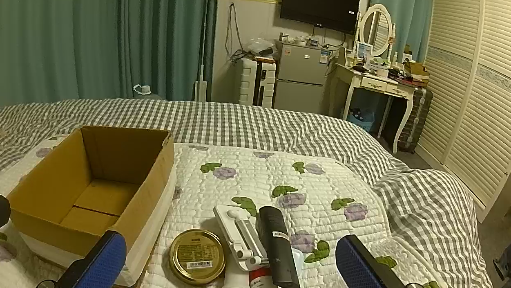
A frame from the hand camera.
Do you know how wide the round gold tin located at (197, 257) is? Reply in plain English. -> Around 74 millimeters, I'd say.
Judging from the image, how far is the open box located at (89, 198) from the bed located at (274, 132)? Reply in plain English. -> Around 479 millimeters, point to point.
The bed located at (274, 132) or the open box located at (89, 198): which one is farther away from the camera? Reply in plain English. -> Looks like the bed.
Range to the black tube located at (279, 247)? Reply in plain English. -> I'd estimate 324 millimeters.
